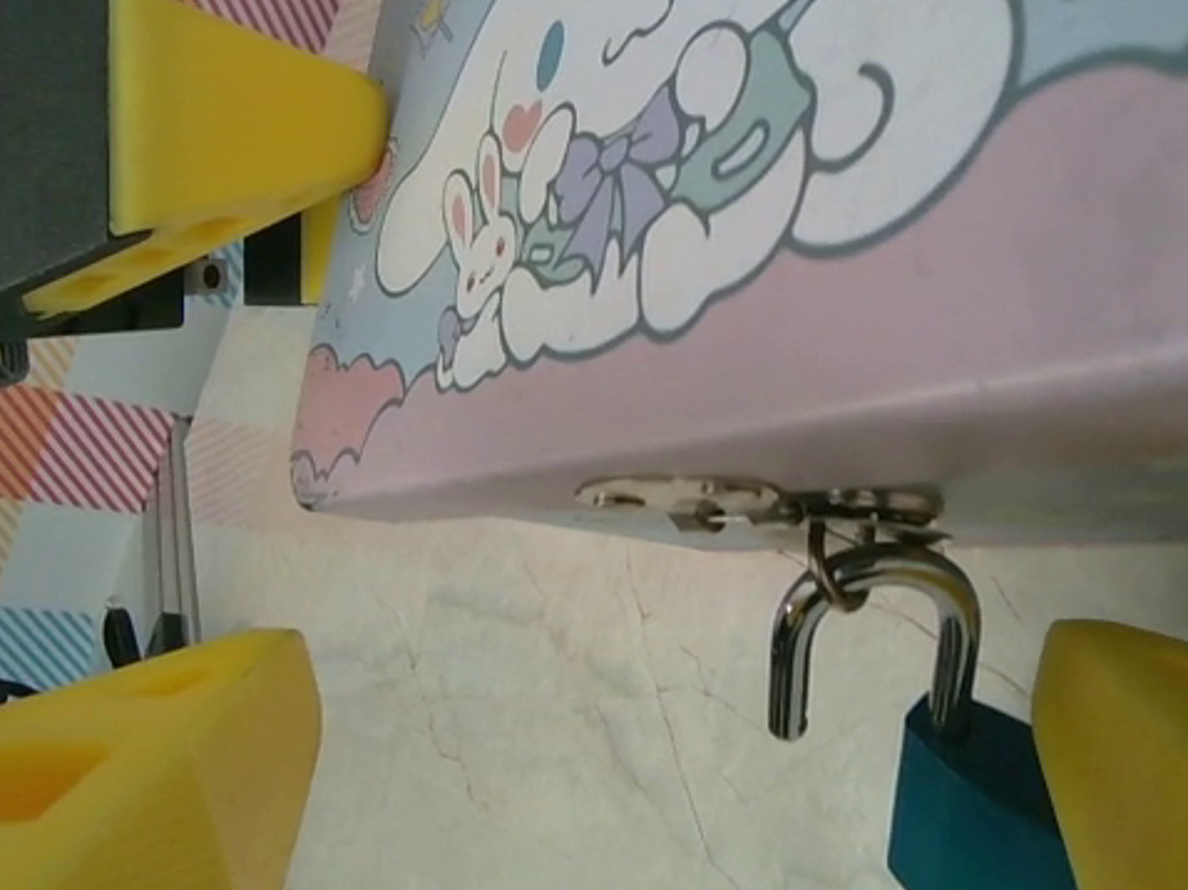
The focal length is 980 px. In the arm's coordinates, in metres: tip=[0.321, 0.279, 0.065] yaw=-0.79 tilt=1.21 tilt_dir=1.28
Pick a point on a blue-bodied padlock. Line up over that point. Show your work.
Blue-bodied padlock: at (975, 836)
Spot straight below the gripper: (895, 698)
Offset right in the picture ≈ 0.009 m
Offset up in the picture ≈ -0.014 m
Picture right, in the arm's axes = (cos(yaw), sin(yaw)) = (cos(-0.79), sin(-0.79)) = (0.704, -0.710)
Picture up, in the arm's axes = (-sin(yaw), cos(yaw)) = (0.710, 0.704)
Move = offset right × picture right + offset up × picture up = 0.009 × (0.704, -0.710) + (-0.014) × (0.710, 0.704) = (-0.004, -0.016) m
Target = tip + move = (0.321, 0.279) + (-0.004, -0.016) = (0.317, 0.263) m
Length of the move = √((-0.004)² + (-0.016)²) = 0.016 m
Lined up before the move (within 0.02 m)? 0.016 < 0.02, so yes
